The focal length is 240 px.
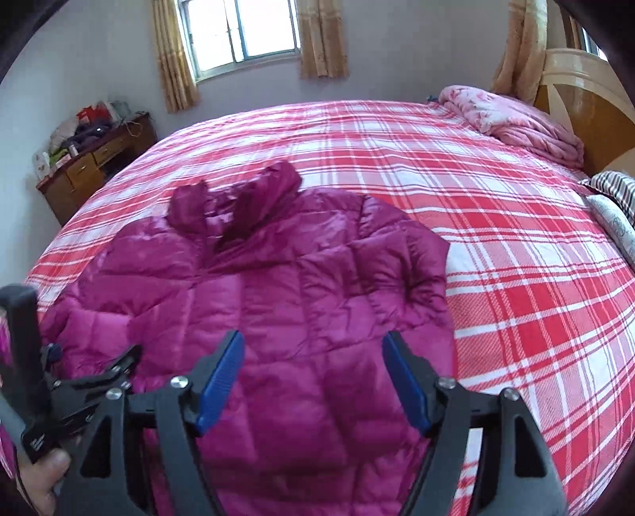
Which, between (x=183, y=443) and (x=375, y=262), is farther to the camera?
(x=375, y=262)

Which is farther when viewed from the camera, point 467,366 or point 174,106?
point 174,106

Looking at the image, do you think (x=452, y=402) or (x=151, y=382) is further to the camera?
(x=151, y=382)

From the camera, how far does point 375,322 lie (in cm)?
14.8

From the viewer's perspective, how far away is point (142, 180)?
0.54 metres

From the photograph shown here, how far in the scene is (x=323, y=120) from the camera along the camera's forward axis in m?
0.65

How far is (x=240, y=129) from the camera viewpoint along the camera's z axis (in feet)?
2.34

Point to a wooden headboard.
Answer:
[587, 107]

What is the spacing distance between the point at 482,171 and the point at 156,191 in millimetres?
672

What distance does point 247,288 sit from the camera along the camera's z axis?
0.596 feet

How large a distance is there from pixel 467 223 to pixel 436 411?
26.4 centimetres

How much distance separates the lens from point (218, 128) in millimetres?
819

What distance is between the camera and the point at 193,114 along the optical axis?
1.71m

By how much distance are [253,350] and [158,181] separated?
1.816ft

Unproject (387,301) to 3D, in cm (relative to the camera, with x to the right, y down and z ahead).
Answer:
(5.2, 2.1, 15.7)

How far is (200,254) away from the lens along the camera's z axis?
0.25 m

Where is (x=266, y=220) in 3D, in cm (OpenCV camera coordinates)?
(-4.1, -4.8, 23.4)

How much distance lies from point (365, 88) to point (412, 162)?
1.65 metres

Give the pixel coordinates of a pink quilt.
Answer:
(511, 119)
